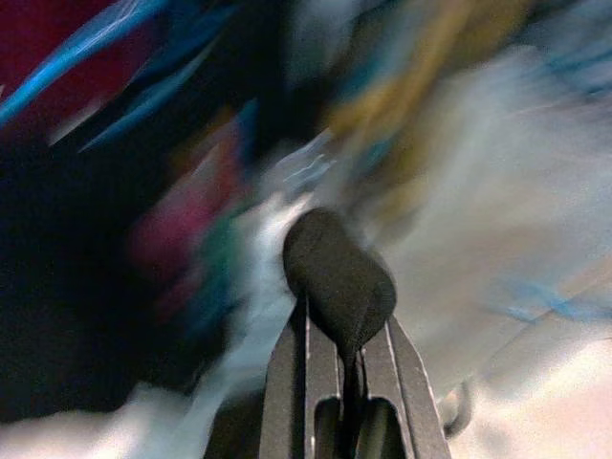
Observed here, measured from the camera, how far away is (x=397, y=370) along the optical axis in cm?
7.2

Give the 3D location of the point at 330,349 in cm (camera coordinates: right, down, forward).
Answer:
(0.4, 2.4, 7.6)

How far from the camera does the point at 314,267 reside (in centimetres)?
8.5

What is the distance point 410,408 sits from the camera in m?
0.067

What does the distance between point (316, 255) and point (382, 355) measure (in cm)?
2.5

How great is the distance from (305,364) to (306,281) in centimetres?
1.8

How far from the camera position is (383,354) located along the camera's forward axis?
75 mm

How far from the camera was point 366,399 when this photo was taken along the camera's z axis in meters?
0.069

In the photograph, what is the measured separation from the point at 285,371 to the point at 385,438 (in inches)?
0.84

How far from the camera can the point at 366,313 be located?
0.258 ft

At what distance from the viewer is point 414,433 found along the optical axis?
6.5 centimetres

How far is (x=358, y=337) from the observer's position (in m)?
0.077

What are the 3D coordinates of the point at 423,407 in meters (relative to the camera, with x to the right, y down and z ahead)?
(0.020, 0.032, 0.068)

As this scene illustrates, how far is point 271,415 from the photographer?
0.063 meters

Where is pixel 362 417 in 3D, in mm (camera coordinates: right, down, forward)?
(10, 35, 71)
